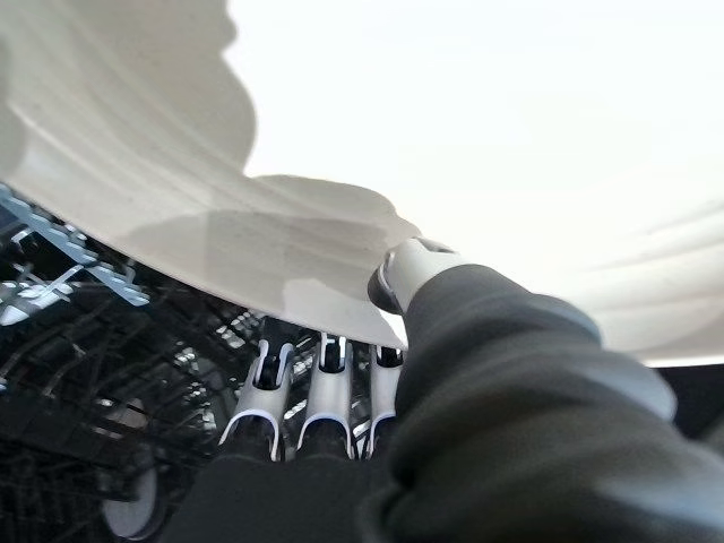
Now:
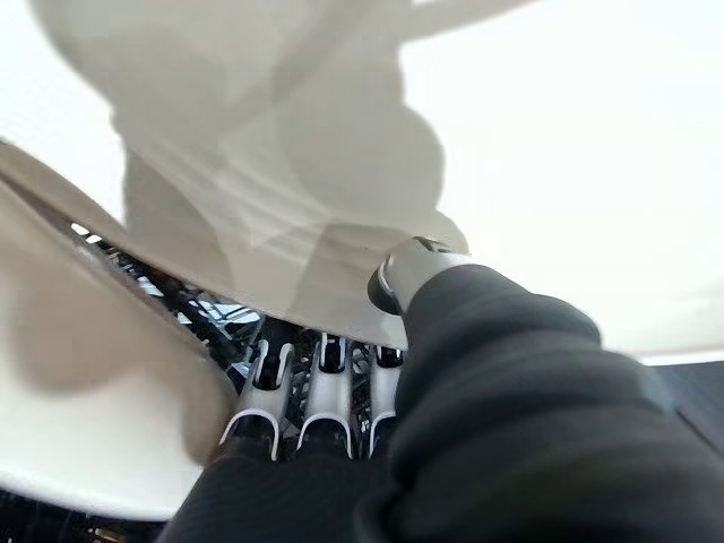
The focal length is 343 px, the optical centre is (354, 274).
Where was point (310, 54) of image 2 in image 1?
out of view
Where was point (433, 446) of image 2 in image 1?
on the gripper
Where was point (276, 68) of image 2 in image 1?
out of view
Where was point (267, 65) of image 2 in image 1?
out of view
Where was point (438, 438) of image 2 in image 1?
on the gripper
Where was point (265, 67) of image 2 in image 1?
out of view
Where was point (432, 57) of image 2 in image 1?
out of view
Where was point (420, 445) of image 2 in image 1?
on the gripper
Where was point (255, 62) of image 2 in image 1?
out of view
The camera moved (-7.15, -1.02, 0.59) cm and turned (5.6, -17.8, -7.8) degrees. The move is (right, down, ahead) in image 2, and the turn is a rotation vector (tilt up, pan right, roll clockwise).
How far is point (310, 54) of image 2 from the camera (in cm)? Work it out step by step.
In image 1: out of view, so can't triangulate
Estimated depth ≈ 9.1 cm
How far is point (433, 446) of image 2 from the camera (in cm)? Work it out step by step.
In image 1: it moves with the camera, so can't triangulate
Estimated depth ≈ 5.0 cm
